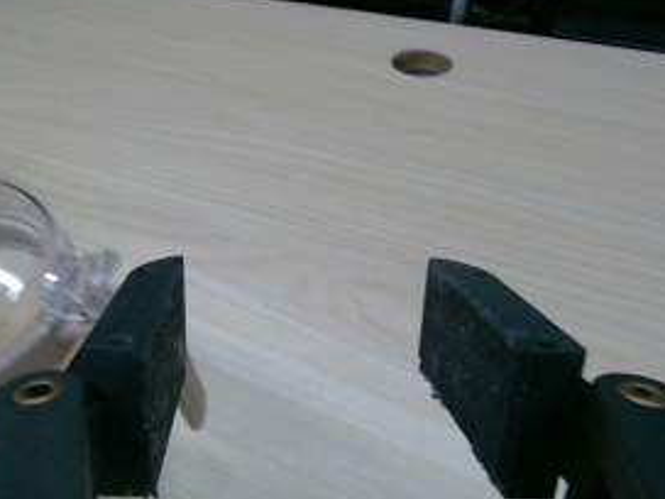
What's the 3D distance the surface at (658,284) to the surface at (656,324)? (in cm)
2.7 centimetres
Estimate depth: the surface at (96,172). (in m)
0.339 metres
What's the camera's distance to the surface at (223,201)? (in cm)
32.3 centimetres
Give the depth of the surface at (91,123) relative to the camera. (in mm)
380 millimetres
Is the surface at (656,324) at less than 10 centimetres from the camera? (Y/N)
N
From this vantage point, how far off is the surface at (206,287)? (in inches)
10.8 inches
